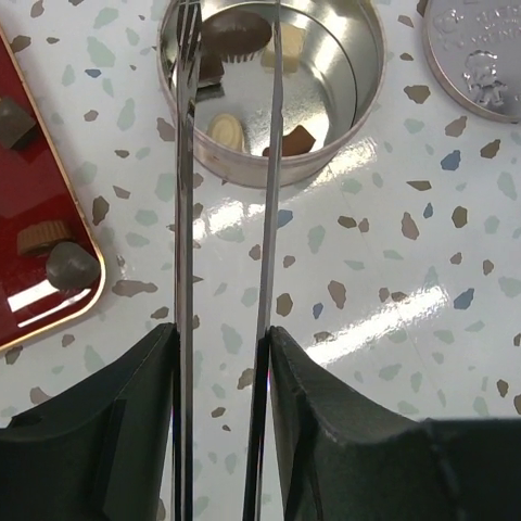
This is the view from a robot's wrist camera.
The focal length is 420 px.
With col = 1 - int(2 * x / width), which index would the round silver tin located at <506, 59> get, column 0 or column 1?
column 0
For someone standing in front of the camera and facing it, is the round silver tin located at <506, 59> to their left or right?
left
